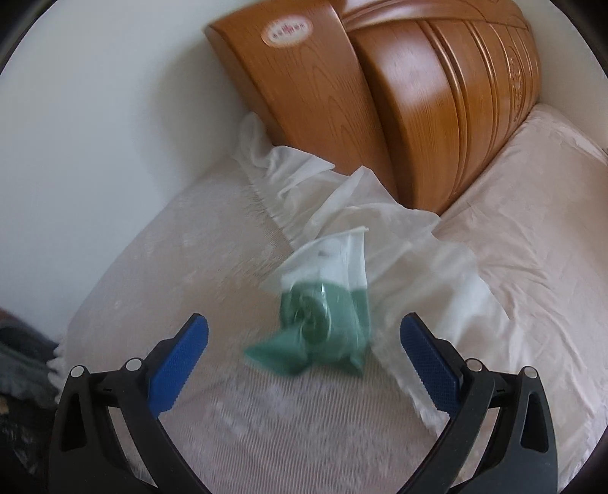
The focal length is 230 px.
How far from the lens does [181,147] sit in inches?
11.37

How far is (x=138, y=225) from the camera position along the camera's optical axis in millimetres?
322

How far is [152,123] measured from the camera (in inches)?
9.48

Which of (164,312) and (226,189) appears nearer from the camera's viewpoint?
(164,312)

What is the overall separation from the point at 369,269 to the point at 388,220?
0.041 meters

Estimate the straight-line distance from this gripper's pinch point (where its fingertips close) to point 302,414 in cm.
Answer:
7.7

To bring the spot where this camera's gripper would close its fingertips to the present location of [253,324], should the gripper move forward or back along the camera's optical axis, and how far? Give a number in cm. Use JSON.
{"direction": "forward", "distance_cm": 4.9}

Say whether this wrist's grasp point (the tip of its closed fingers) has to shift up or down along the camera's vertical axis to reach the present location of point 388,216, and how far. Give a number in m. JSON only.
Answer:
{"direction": "up", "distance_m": 0.062}

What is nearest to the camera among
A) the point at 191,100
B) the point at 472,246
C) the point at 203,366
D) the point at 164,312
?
the point at 203,366

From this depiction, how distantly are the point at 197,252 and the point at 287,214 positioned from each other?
114mm

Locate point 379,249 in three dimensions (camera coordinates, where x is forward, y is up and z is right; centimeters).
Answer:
(16.3, 0.0, 5.4)

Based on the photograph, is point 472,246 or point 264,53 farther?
point 472,246

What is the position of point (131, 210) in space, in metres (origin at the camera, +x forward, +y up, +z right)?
(0.300, 0.064, -0.276)

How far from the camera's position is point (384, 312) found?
0.144 m

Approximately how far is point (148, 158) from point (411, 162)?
390mm

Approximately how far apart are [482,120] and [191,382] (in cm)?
64.5

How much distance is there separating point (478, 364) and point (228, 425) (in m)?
0.177

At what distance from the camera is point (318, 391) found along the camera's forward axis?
0.139 meters

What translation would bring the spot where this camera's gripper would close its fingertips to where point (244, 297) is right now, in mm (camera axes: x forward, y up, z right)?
(63, -4, -51)

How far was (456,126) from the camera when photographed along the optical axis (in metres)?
0.306

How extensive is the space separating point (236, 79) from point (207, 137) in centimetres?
10.9

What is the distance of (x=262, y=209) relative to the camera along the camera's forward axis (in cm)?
23.8

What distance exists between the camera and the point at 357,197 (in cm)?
18.8

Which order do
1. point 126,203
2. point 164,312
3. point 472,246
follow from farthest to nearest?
point 472,246 → point 126,203 → point 164,312

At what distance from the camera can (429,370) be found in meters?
0.077

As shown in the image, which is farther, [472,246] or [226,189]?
[472,246]

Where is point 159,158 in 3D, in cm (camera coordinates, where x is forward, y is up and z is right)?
(27.9, 13.5, -21.2)
